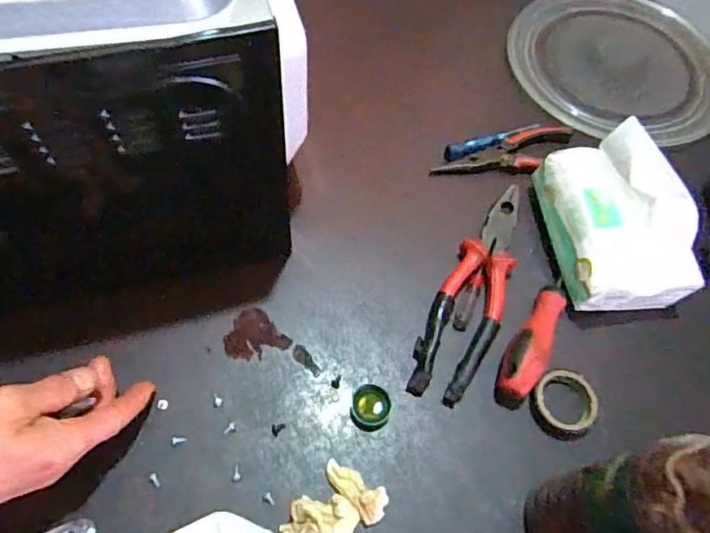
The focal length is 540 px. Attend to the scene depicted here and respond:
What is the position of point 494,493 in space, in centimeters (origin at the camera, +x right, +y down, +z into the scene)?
(10.4, 17.0, 41.1)

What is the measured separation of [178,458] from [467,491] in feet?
0.71

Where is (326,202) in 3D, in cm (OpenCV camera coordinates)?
(-2.8, -6.2, 52.5)

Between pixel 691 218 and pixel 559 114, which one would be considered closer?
pixel 691 218

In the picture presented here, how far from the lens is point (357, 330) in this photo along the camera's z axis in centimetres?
47.0

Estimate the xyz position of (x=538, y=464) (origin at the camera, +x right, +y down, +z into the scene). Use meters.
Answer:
(0.141, 0.152, 0.424)

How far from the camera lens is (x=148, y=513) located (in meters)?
0.38

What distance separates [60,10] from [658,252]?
0.46 metres

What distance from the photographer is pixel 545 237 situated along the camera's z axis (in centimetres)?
51.5

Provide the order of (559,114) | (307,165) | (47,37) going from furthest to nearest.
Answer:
(559,114) → (307,165) → (47,37)

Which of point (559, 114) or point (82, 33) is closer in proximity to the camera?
point (82, 33)

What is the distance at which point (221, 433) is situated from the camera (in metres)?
0.41

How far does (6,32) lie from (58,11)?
2.6 cm

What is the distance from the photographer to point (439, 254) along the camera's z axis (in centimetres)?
50.7

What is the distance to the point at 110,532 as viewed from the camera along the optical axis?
0.37m

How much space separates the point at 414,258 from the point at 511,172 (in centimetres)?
13.8

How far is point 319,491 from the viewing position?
0.40 m

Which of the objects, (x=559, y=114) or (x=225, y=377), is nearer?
(x=225, y=377)

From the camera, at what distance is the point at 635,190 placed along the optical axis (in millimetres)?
463

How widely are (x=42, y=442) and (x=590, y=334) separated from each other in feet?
1.41

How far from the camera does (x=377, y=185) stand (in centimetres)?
53.8

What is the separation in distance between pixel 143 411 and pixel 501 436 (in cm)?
27.9

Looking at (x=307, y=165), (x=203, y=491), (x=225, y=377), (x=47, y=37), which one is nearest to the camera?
(x=47, y=37)
